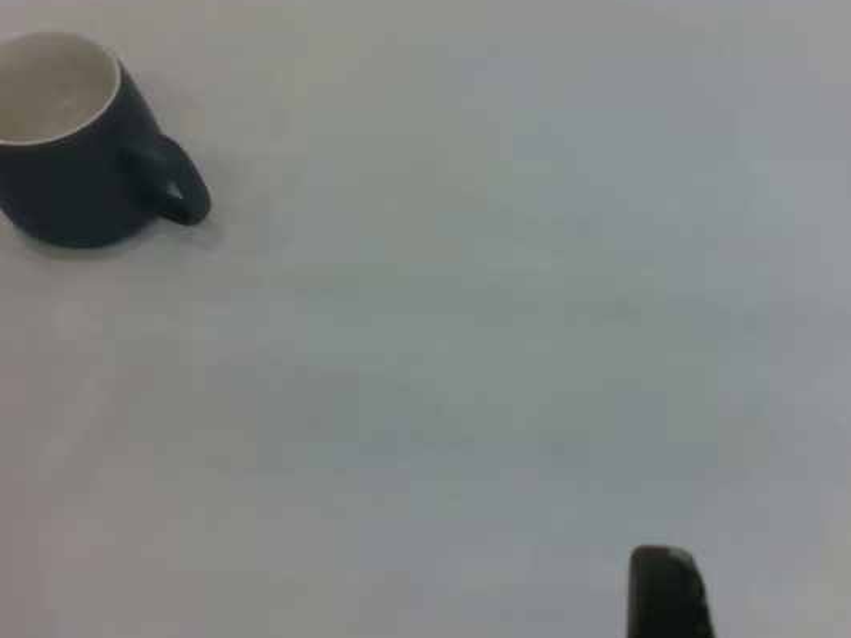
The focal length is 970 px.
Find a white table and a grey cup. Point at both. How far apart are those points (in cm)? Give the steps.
White table: pixel (531, 356), depth ≈ 53.0 cm
Grey cup: pixel (69, 145), depth ≈ 48.7 cm
Difference in the image plane ≈ 25.3 cm
Depth difference = 53.0 − 48.7 = 4.3 cm
Straight-line distance = √(difference in the image plane² + depth difference²) = √(25.3² + 4.3²) = 25.7 cm
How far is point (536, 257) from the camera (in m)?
0.56
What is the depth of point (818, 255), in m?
0.56
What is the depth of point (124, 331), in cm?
53.4
